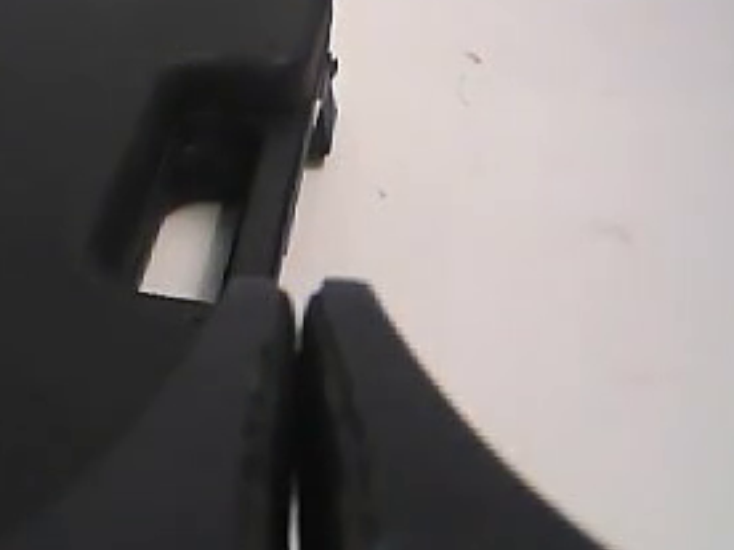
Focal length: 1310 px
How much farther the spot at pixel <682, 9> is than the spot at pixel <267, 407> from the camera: 47.6 centimetres.
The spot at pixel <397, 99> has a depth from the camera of 49.0 centimetres.
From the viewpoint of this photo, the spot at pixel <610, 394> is 39.3 centimetres away.
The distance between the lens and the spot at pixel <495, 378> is 39.1 centimetres.
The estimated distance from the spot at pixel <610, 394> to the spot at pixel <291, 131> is 11.9 centimetres.
